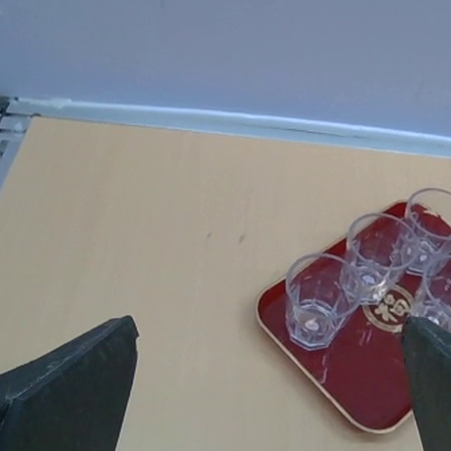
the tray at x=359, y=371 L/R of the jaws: Right
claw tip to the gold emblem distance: 37 cm
